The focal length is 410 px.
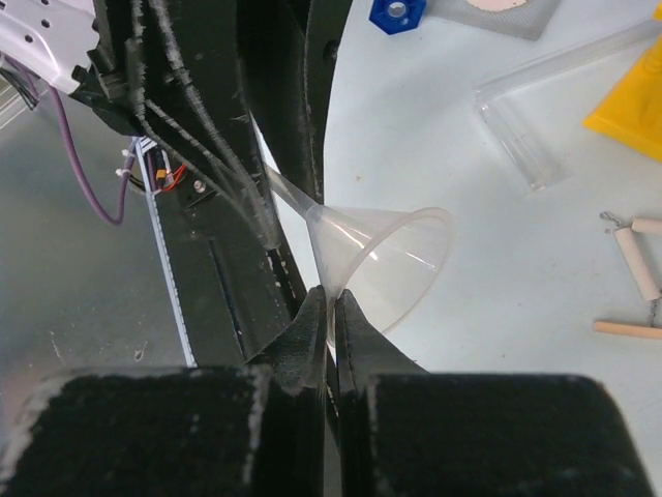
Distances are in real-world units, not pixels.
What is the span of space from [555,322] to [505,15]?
29.0 centimetres

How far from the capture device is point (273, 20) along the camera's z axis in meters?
0.140

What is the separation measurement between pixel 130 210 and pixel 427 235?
17.04 inches

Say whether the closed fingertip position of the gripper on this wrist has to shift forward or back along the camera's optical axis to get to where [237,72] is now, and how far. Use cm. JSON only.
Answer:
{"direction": "back", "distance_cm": 1.8}

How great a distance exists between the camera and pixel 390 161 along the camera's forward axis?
392 mm

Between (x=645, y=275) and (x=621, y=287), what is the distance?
17 millimetres

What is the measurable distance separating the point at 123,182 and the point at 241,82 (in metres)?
0.454

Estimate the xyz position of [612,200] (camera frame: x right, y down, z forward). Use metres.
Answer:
(0.216, -0.040, 0.312)

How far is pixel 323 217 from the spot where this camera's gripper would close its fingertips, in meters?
0.040

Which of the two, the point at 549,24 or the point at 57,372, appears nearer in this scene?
the point at 549,24

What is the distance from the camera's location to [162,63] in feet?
0.409

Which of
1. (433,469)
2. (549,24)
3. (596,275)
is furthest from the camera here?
(549,24)

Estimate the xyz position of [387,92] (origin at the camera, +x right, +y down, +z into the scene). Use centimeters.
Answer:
(5.3, -16.2, 41.2)

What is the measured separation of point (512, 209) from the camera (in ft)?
1.111

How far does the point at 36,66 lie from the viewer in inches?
13.15

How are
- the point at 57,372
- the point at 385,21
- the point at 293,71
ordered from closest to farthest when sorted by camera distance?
the point at 293,71 < the point at 385,21 < the point at 57,372

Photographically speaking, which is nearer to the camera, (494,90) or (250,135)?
(250,135)

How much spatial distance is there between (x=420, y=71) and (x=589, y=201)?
20.1cm

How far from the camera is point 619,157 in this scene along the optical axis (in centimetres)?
31.7

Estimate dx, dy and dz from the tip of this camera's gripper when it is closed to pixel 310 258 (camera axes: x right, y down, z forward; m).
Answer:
(-0.023, -0.010, 0.252)

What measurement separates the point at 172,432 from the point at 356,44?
1.564 ft

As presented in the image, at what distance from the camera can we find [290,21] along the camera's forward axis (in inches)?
5.30

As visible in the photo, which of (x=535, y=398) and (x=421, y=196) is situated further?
(x=421, y=196)

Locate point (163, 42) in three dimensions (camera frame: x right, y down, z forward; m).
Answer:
(-0.050, -0.060, 0.116)

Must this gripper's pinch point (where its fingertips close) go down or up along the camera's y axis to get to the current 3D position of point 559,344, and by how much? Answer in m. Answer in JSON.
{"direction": "down", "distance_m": 0.053}

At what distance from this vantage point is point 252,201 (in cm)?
16.7

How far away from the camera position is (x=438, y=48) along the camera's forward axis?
0.401 m
